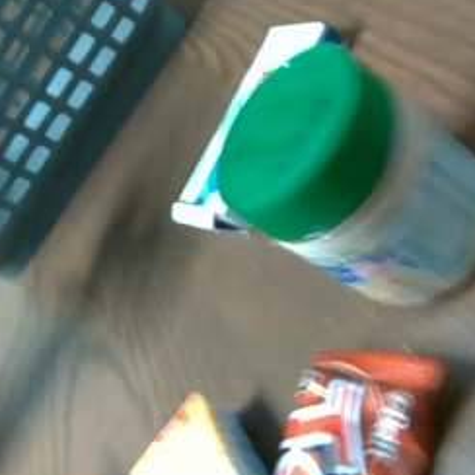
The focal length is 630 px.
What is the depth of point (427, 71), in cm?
29.3
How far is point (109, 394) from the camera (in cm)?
38.8
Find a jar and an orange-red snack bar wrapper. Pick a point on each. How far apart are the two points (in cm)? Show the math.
Jar: pixel (351, 180), depth ≈ 18.8 cm
Orange-red snack bar wrapper: pixel (361, 431), depth ≈ 20.7 cm
Offset across the image ≈ 8.2 cm
Depth offset = 20.7 - 18.8 = 1.9 cm
Straight-line distance = sqrt(offset across the image^2 + depth offset^2) = sqrt(8.2^2 + 1.9^2) = 8.4 cm
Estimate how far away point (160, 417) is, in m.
0.334
